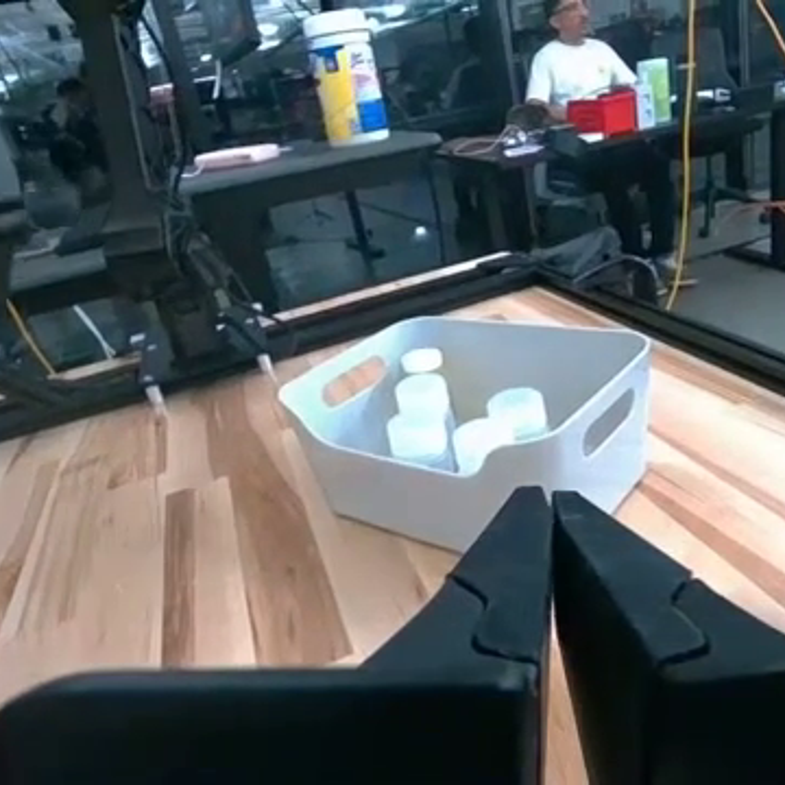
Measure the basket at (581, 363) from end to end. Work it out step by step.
Actual size ≈ 20.7 cm
Endpoints: (296, 427), (644, 443)
Apparent size = √((644 − 296)² + (443 − 427)²) = 348 px
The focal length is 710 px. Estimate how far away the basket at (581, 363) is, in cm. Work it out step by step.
Depth = focal length × actual size / apparent size = 710 × 20.7 / 348 = 42.2 cm
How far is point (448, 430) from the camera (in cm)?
43.1
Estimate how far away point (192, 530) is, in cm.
46.1
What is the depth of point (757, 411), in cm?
49.2
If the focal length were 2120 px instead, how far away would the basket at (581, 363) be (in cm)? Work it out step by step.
Depth = focal length × actual size / apparent size = 2120 × 20.7 / 348 = 126.1 cm
